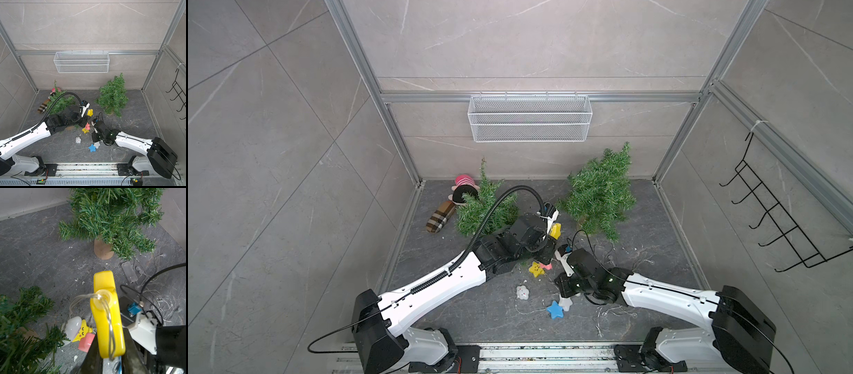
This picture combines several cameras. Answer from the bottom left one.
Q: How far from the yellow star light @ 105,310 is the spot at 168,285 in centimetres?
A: It's about 42.1 cm.
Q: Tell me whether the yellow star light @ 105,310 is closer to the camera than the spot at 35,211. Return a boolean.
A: true
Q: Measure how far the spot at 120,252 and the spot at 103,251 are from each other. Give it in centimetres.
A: Around 15.3 cm, point to point.
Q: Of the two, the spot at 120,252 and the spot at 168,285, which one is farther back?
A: I think the spot at 168,285.
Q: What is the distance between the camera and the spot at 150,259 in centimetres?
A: 40.9 cm from the camera.
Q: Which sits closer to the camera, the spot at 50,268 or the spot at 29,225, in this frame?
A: The spot at 50,268.
